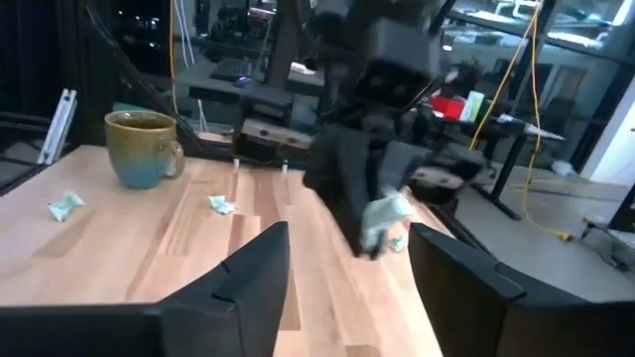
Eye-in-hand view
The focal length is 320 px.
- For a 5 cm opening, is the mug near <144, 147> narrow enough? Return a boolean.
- False
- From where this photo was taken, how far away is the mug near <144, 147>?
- It's 0.489 m away.
